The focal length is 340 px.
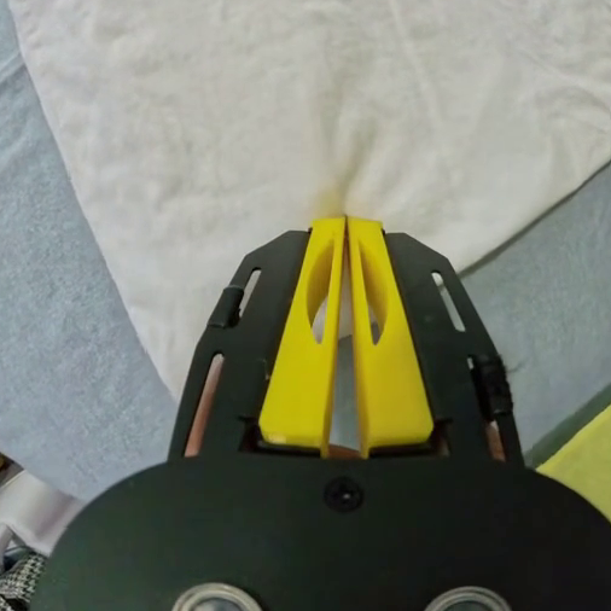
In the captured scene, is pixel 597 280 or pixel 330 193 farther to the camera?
pixel 597 280

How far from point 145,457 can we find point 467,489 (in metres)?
0.237

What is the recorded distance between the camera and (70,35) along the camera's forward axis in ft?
0.445

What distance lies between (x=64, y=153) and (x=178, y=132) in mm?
78

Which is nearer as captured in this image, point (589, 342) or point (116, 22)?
point (116, 22)

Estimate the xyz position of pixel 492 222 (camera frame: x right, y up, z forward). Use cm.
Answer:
(12.6, 5.2, 20.1)

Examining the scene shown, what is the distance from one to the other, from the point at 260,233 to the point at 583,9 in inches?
14.86

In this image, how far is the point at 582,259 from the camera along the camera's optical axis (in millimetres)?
240

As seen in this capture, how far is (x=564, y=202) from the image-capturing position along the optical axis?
222 millimetres

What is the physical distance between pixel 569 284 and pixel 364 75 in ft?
0.816

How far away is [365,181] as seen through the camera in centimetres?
18.5

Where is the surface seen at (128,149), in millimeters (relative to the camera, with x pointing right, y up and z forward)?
(-101, 81, 162)

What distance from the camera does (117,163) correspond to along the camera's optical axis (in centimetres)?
16.3

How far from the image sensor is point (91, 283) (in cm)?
19.0

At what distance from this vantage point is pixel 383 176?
18.7cm

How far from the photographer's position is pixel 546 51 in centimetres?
17.7

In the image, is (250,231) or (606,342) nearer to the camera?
(250,231)

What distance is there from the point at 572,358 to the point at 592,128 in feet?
0.717

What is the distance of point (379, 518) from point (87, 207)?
0.204m

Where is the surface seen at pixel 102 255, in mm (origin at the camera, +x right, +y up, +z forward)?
(-125, 25, 188)

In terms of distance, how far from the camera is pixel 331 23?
0.512 feet
